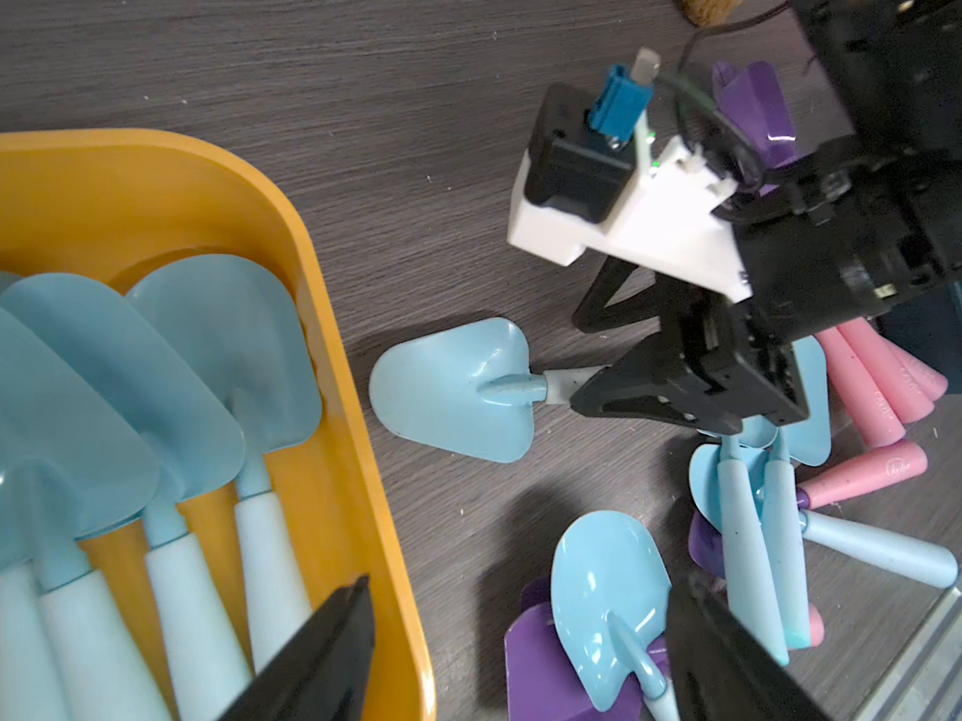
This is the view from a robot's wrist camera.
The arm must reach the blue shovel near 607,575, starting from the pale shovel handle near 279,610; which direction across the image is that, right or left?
right
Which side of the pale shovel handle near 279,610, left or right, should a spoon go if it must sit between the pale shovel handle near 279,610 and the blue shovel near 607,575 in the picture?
right
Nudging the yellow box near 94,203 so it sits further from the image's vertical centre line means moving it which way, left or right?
left
